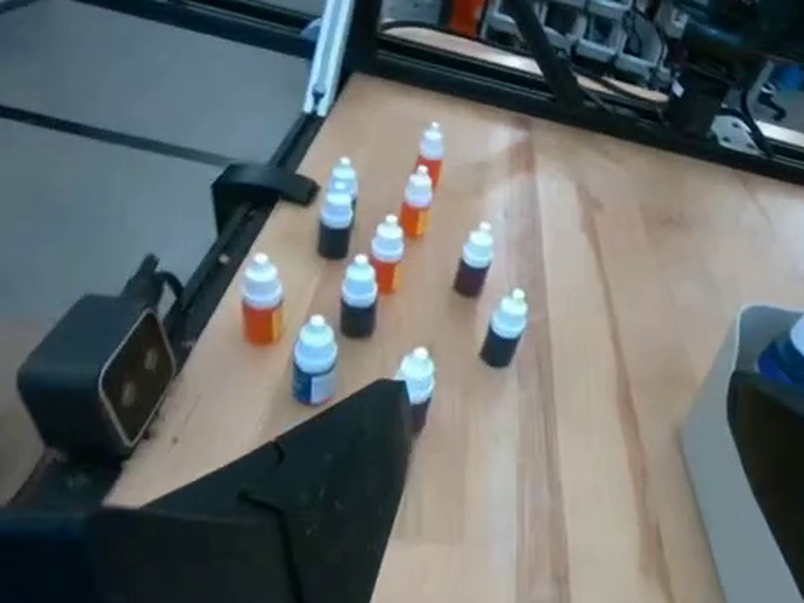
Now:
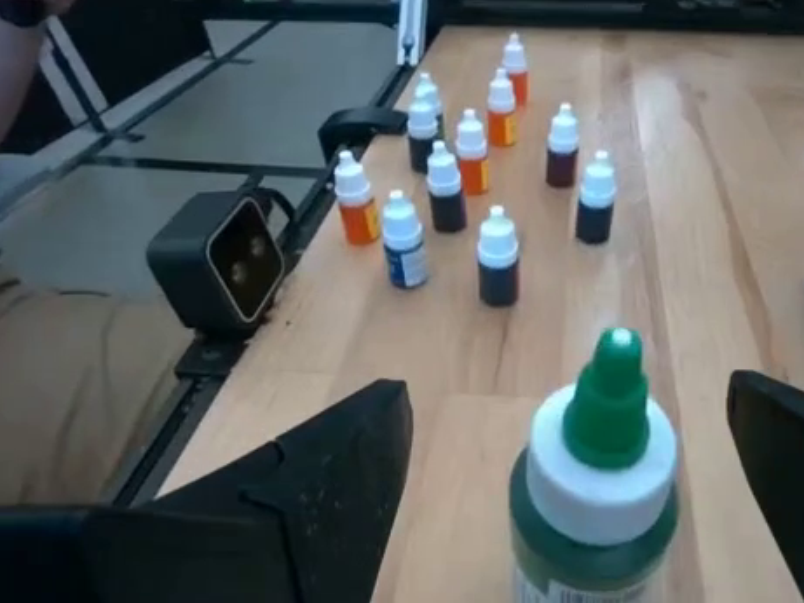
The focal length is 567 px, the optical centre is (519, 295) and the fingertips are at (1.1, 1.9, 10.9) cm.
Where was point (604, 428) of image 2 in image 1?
out of view
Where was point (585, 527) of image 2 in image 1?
out of view
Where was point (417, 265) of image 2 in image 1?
[326, 384]
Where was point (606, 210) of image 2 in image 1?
[513, 339]
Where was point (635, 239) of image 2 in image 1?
[535, 365]
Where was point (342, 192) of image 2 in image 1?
[250, 294]
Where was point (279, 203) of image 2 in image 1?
[169, 282]
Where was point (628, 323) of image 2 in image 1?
[526, 459]
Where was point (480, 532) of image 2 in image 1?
out of view
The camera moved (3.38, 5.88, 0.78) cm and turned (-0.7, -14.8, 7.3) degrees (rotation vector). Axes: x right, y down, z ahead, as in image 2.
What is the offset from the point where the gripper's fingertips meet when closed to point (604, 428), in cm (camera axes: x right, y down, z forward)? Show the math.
In image 1: out of view, so can't triangulate
Estimated depth: about 9.1 cm
Right of the camera = (x - centre x) * depth / focal length = (604 - 519) * 9.1 / 567 = 1.4 cm
Down from the camera = (y - centre y) * depth / focal length = (428 - 295) * 9.1 / 567 = 2.1 cm
Offset = (right, down, depth) - fingertips = (1.4, 2.1, 9.1) - (1.1, 1.9, 10.9) = (0.3, 0.2, -1.8) cm
Would closing now pinch that exact spot? yes
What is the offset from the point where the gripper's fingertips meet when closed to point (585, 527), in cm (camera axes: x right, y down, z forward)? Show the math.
In image 1: out of view, so can't triangulate
Estimated depth: about 9.7 cm
Right of the camera = (x - centre x) * depth / focal length = (585 - 519) * 9.7 / 567 = 1.1 cm
Down from the camera = (y - centre y) * depth / focal length = (527 - 295) * 9.7 / 567 = 4.0 cm
Offset = (right, down, depth) - fingertips = (1.1, 4.0, 9.7) - (1.1, 1.9, 10.9) = (0.0, 2.1, -1.2) cm
Would closing now pinch that exact spot? maybe
